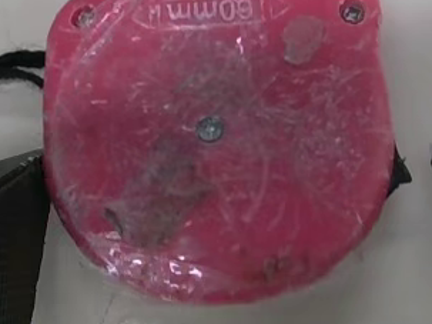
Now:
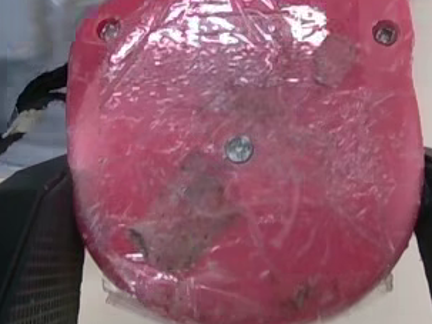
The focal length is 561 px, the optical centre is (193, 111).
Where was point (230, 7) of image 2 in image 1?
moved
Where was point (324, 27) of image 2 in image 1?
moved
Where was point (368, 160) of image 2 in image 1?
moved
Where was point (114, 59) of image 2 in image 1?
moved
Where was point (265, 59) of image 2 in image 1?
moved
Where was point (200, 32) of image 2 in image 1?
moved
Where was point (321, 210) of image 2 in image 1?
moved
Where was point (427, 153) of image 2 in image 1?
on the gripper
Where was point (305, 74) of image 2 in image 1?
moved
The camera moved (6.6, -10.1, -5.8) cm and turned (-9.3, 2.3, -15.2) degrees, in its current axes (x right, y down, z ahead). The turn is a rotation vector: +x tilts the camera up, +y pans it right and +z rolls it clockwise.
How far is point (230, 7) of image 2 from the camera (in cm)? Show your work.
In image 1: it moved, so can't triangulate
Depth ≈ 9.3 cm
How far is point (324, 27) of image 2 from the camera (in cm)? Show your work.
In image 1: it moved, so can't triangulate
Depth ≈ 9.1 cm
